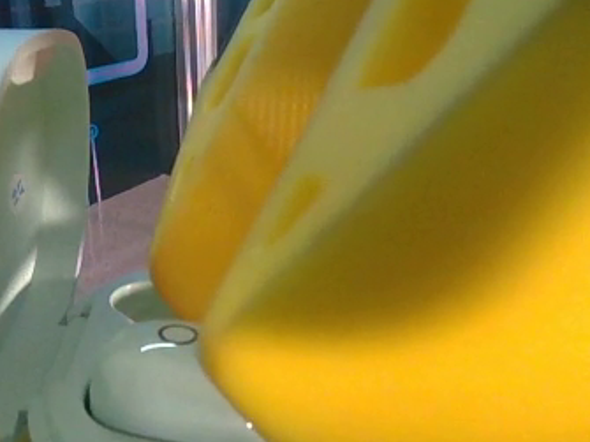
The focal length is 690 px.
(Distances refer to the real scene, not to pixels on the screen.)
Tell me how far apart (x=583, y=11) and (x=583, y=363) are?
0.056ft

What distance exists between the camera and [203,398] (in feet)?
0.207

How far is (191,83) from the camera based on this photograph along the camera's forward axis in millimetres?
861

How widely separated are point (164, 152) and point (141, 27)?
0.544 ft

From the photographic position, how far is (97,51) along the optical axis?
2.440 feet

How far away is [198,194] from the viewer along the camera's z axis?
73mm

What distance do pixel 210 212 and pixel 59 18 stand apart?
2.272 feet

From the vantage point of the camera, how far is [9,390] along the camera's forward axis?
66 mm

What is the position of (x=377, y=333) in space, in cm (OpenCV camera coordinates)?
(0.4, 0.6, 3.8)

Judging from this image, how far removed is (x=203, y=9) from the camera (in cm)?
83.4

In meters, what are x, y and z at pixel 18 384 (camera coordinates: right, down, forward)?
(-0.028, 0.017, 0.068)

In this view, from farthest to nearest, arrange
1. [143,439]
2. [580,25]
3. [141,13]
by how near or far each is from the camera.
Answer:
[141,13] > [143,439] > [580,25]

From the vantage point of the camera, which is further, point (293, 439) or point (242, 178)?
point (242, 178)

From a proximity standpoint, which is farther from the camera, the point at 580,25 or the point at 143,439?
the point at 143,439

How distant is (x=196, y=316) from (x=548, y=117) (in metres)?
0.051

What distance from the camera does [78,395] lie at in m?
0.064

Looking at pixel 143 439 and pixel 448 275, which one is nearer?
pixel 448 275

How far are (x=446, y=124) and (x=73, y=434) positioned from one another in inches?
1.70

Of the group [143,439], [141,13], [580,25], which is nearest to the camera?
[580,25]

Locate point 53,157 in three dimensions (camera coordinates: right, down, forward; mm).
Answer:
(-34, -9, 93)

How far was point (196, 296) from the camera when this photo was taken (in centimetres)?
7.4

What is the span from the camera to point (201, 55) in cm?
85.2
